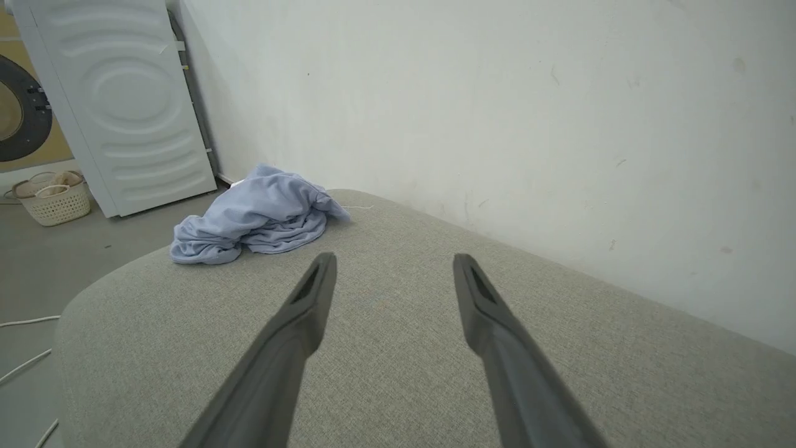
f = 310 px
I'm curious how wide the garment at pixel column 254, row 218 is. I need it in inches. The garment at pixel column 254, row 218: about 4.4 inches.
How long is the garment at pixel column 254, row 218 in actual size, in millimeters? That's around 216 millimeters.
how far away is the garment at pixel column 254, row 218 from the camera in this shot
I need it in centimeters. Around 39.3 centimeters.
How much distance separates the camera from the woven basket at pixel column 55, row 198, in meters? I'd say 1.233 meters.
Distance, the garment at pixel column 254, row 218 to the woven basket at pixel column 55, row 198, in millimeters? 1520 millimeters or so.
